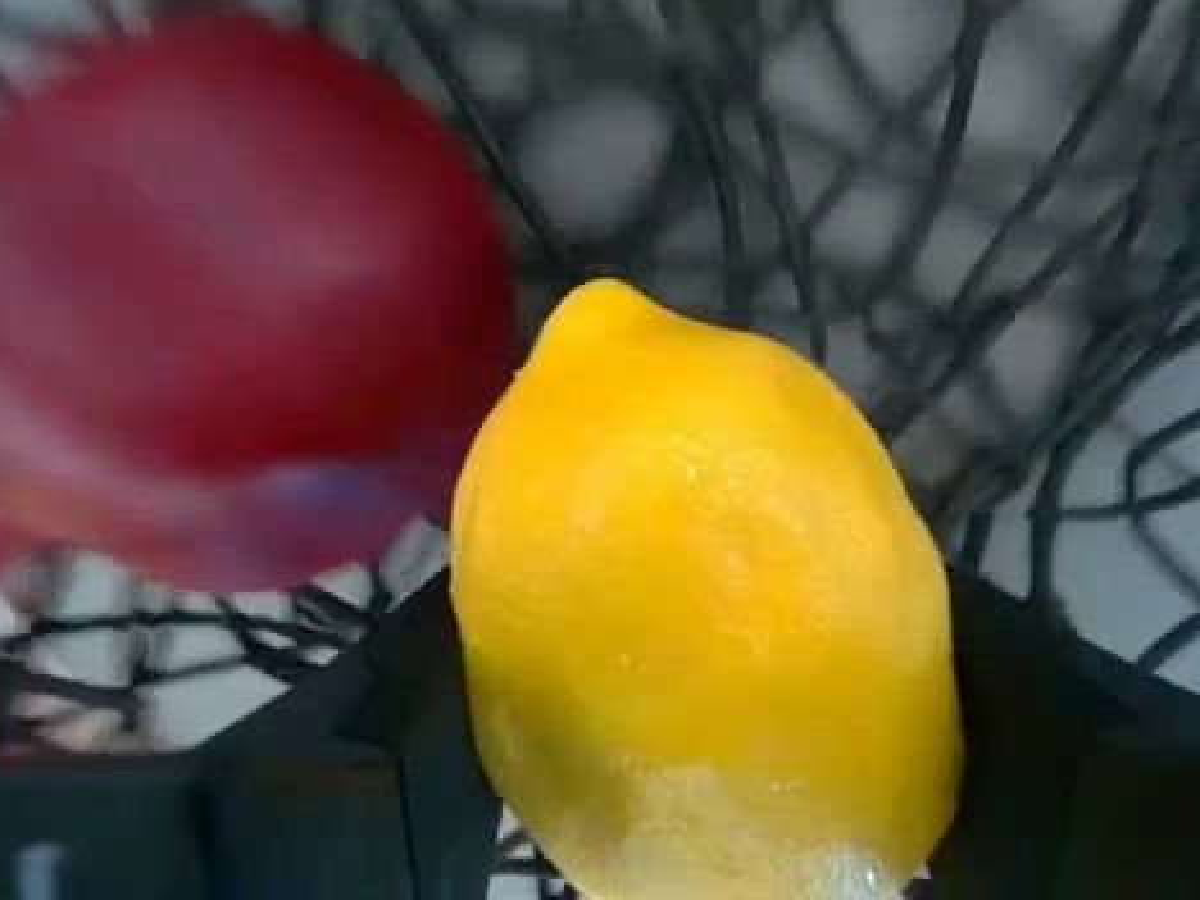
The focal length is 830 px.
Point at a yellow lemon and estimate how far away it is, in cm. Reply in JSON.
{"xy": [680, 567], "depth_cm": 6.7}
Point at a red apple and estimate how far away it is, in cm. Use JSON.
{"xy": [206, 301], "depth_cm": 10.0}
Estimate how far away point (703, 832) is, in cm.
7.0
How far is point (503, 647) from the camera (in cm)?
7.3
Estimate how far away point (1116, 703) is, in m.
0.061
